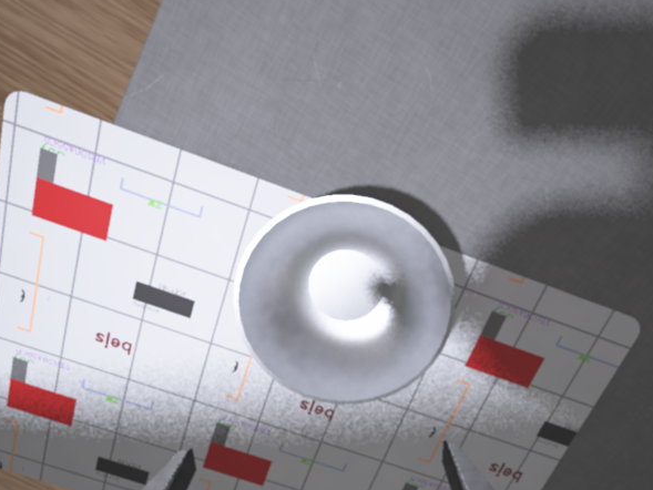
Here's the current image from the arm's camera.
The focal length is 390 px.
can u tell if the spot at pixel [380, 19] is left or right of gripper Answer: Right.
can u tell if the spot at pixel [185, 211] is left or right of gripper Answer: Left.
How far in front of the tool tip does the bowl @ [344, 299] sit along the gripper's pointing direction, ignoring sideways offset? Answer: Roughly 18.7 cm.
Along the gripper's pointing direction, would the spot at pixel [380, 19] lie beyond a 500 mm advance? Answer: No.
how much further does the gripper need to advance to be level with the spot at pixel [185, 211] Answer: Roughly 19.7 cm.
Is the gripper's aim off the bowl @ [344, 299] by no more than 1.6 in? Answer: Yes.
